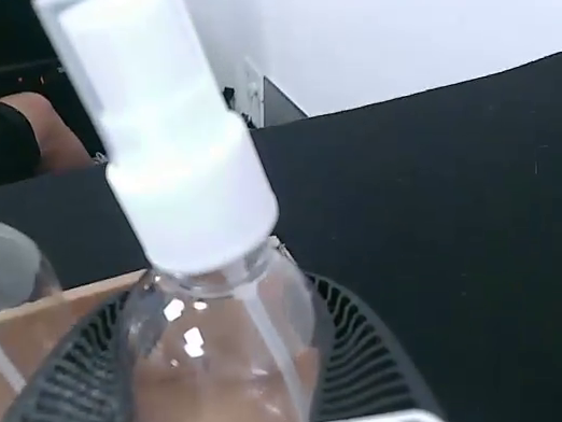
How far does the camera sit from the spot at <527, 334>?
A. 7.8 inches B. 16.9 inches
A. 7.8 inches
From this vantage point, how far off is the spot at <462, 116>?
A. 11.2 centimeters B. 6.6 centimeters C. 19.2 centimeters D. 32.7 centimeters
D. 32.7 centimeters
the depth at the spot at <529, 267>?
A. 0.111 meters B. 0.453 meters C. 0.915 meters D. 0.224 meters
D. 0.224 meters
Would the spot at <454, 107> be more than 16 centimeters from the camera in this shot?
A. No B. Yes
B. Yes
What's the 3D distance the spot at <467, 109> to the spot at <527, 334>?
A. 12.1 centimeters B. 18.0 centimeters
B. 18.0 centimeters
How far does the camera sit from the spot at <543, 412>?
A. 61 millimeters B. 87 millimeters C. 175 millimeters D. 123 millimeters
C. 175 millimeters
